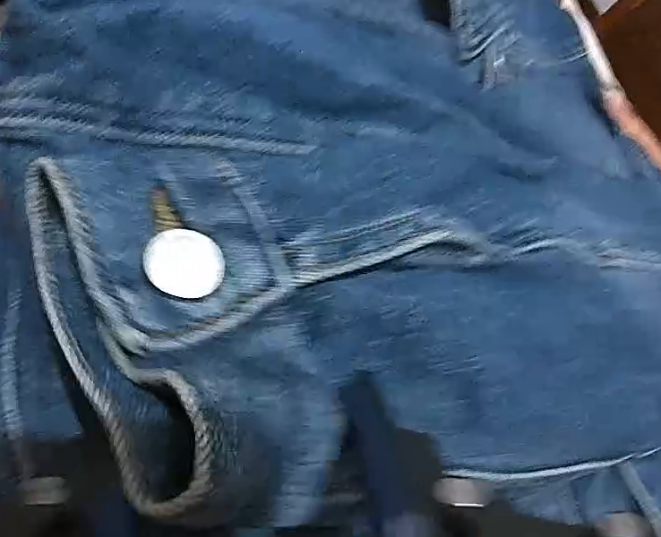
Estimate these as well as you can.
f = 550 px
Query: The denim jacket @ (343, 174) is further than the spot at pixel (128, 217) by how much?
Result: 0.042 meters
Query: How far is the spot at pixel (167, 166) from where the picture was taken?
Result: 0.138 meters
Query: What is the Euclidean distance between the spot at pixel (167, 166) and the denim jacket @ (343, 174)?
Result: 0.054 meters
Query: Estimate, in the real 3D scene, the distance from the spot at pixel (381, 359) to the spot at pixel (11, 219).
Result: 0.100 meters
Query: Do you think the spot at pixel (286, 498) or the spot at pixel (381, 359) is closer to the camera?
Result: the spot at pixel (286, 498)
